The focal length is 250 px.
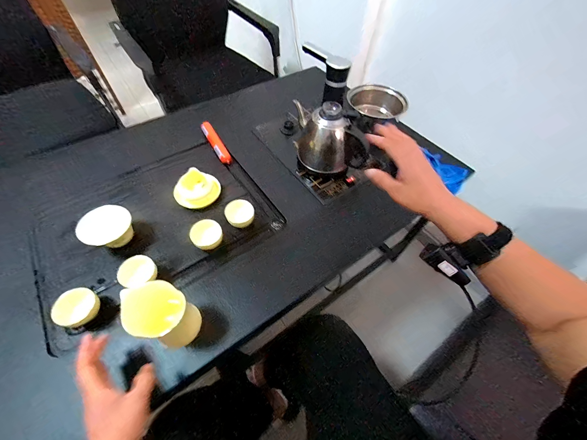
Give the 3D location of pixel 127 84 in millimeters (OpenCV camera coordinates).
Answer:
(-1139, -930, 1724)

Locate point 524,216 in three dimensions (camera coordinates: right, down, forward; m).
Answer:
(0.688, -0.009, 0.749)

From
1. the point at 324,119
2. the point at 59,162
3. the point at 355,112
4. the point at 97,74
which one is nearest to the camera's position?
the point at 324,119

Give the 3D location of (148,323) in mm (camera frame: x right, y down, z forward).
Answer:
(-200, 143, 348)

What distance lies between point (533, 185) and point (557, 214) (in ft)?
0.536

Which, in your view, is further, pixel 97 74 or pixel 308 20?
pixel 97 74

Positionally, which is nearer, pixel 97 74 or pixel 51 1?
pixel 51 1

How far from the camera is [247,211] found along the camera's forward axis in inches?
21.13

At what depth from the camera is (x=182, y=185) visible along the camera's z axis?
1.831ft

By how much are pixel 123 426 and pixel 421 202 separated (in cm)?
45.9

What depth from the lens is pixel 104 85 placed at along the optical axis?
1477mm

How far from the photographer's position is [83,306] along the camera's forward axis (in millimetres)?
414

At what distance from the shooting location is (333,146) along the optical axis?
0.612m

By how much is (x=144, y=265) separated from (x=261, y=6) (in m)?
1.307

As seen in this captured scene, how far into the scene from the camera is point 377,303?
1.036 metres

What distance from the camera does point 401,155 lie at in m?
0.365

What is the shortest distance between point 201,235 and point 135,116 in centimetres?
178.1

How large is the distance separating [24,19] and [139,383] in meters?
1.300

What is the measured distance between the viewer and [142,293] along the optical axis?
361 millimetres

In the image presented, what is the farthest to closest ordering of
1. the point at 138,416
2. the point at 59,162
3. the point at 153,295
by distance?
the point at 59,162 → the point at 153,295 → the point at 138,416

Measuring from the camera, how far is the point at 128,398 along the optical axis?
305mm

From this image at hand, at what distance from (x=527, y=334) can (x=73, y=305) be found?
672mm

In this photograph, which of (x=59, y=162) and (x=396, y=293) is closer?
(x=59, y=162)
